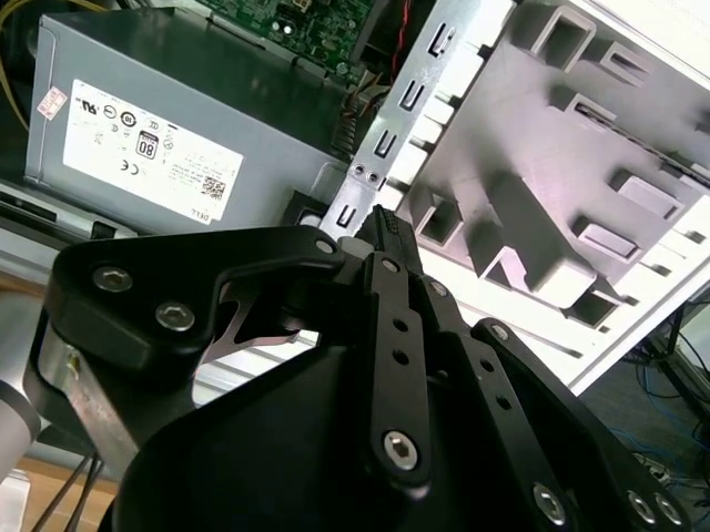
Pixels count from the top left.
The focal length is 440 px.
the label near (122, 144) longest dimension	0.078 meters
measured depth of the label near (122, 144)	0.201 meters
